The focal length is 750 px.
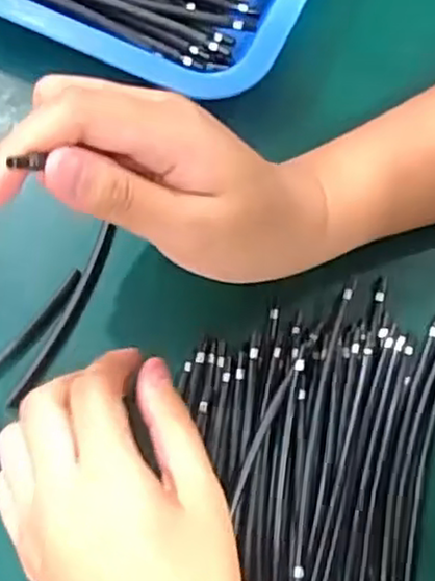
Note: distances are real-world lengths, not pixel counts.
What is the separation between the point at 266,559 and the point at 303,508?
2.7 centimetres

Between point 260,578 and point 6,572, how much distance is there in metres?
0.110

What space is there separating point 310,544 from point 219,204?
15.2 cm

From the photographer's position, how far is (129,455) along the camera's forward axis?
0.280 meters

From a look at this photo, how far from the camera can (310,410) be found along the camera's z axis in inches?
13.48

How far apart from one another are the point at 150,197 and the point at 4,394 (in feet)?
0.436

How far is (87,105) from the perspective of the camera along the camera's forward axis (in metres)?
0.256

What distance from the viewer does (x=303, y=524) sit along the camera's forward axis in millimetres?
326

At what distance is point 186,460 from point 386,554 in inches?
4.07

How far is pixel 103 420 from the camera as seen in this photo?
11.24 inches

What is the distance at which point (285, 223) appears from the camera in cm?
30.0

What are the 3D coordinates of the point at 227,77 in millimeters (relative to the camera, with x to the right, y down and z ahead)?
(4, -105, 370)

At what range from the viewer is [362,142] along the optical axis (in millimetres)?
350

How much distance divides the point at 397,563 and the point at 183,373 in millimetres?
125

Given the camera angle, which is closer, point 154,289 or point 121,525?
point 121,525

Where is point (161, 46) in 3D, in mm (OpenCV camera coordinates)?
(-29, -126, 386)

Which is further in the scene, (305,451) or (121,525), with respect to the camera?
(305,451)

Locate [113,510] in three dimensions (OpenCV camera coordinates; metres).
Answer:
(-0.038, 0.080, 0.269)

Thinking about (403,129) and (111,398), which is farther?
(403,129)

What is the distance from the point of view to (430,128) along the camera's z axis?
0.346m

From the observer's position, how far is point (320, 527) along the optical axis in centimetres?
32.7
